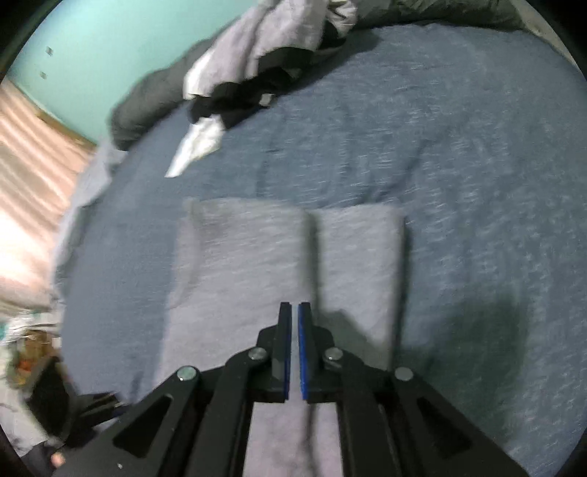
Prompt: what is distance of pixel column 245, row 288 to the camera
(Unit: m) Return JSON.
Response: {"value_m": 0.173}

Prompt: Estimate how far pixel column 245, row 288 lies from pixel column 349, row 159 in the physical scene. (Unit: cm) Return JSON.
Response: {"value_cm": 17.0}

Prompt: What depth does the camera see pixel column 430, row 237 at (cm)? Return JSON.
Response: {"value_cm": 15.8}

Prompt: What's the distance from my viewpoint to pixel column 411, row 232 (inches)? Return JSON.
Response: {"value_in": 6.6}

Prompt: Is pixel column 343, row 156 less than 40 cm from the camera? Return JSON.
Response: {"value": true}

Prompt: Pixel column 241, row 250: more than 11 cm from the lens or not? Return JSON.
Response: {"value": true}

